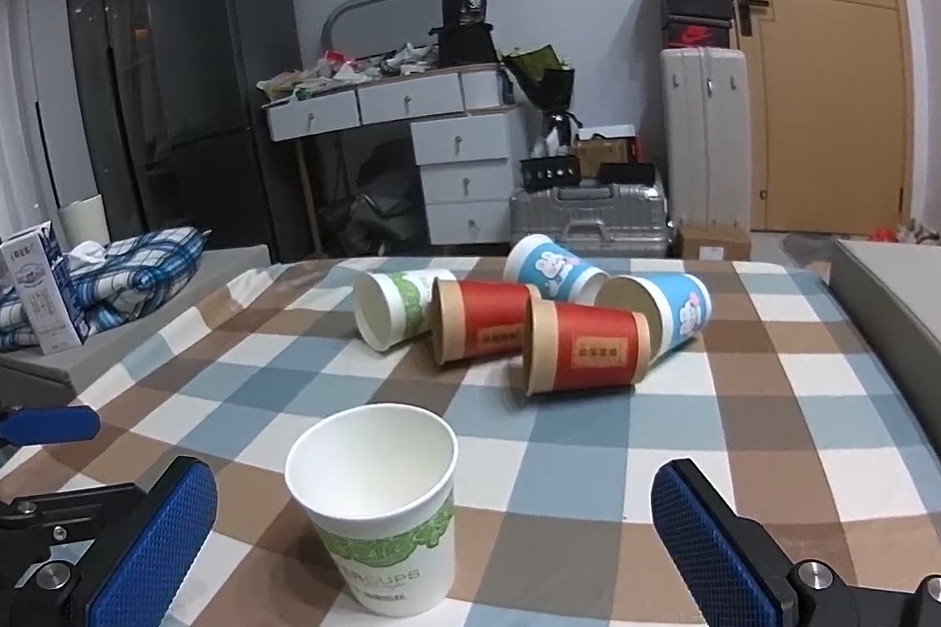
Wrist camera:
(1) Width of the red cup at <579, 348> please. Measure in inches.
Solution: 2.1in.
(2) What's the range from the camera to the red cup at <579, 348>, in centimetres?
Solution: 32.6cm.
